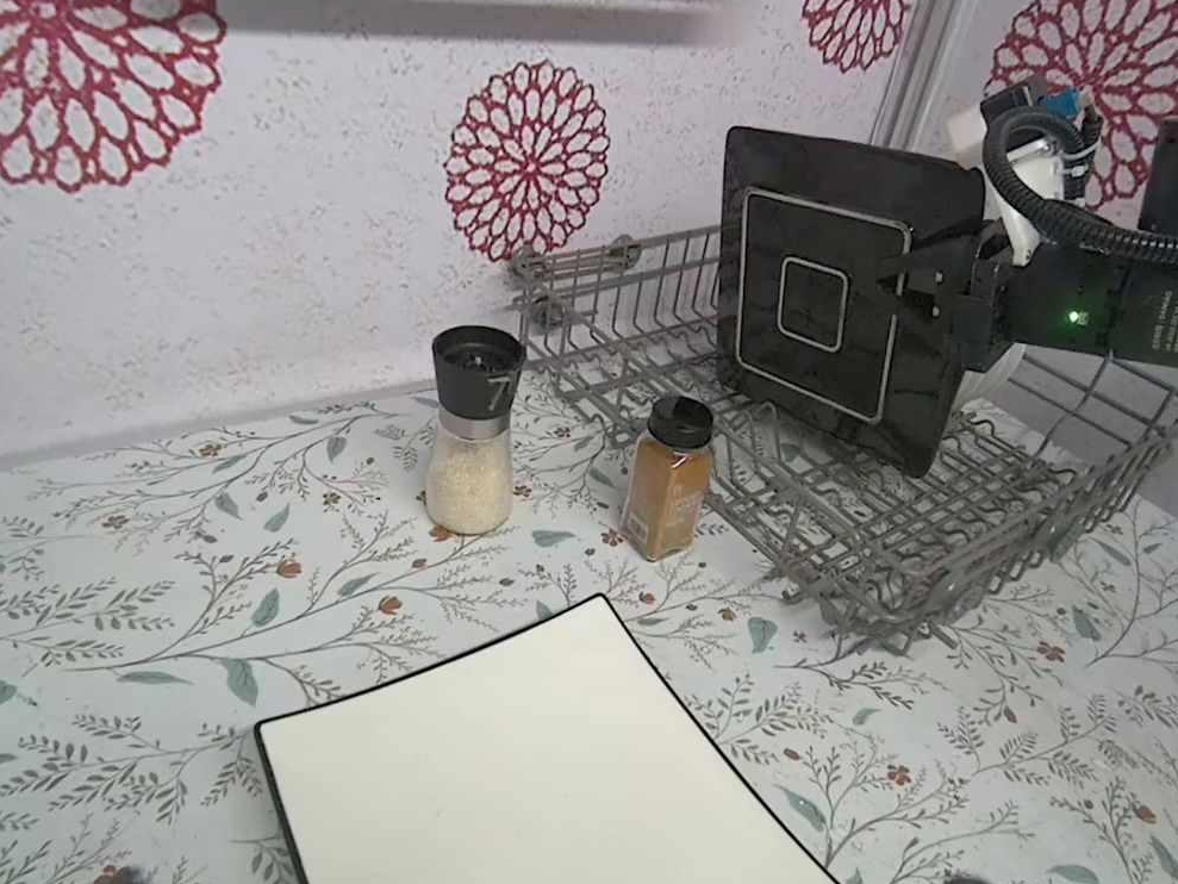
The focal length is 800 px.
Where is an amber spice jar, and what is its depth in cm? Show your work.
Position in the image: (671, 468)
Edges: (653, 559), (685, 397)
Span in pixels = sqrt((685 - 653)^2 + (559 - 397)^2) = 165 px
Physical span: about 11.3 cm
Depth = focal length * physical span / span in pixels = 800 * 11.3 / 165 = 54.8 cm
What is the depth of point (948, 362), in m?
0.57
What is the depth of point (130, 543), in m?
0.54
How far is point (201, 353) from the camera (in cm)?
66.1
